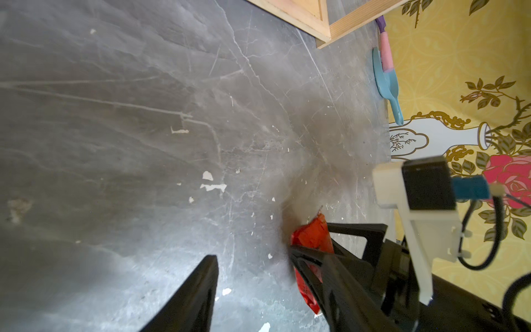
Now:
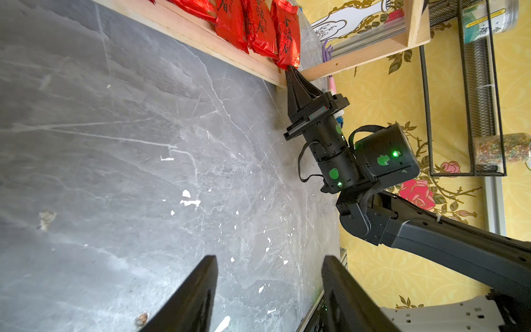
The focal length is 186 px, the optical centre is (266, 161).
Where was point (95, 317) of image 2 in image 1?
[98, 331]
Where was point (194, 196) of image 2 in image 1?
[218, 179]
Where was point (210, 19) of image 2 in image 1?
out of view
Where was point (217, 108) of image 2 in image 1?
[242, 66]
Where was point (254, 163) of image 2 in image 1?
[292, 138]
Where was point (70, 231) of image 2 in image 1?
[54, 224]
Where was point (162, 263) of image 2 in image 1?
[181, 262]
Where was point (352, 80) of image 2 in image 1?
[412, 33]
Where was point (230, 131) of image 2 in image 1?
[260, 97]
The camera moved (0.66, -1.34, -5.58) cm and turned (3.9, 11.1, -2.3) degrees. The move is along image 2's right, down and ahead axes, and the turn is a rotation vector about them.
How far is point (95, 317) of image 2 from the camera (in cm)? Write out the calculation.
Match in image 1: (98, 331)
Lens distortion: small, but non-square pixels can throw off triangulation
Depth by eye ≈ 13.4 cm
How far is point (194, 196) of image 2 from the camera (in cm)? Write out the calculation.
Match in image 1: (218, 179)
Lens distortion: small
Without the rotation = (218, 179) rotated by (-3.9, -11.1, 2.3) degrees = (175, 191)
Disparity in x = 175 - 194 = -19 px
Pixels from centre = 175 - 266 = -91 px
Depth = (focal length × move right - pixels from centre × move ahead) / disparity = (186 × 0.66 - (-91) × (-5.58)) / (-19) = (122.76 - 507.78) / (-19) = -385.02 / (-19) = 20.3 cm
